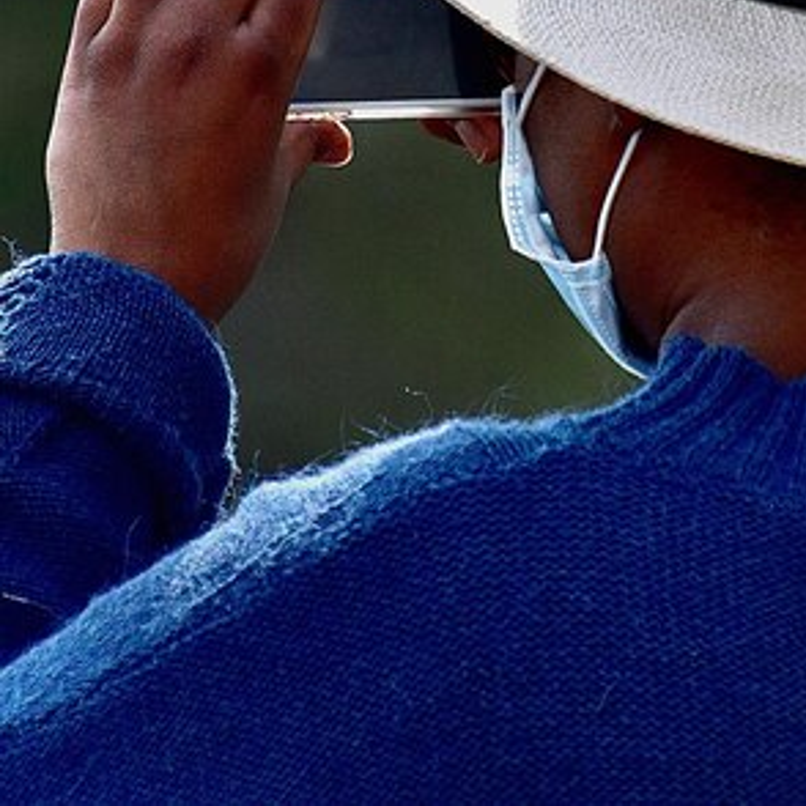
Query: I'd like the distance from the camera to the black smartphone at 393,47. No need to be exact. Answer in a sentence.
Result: That's 1.5 m.
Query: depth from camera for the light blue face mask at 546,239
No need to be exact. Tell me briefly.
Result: Roughly 1.4 m.
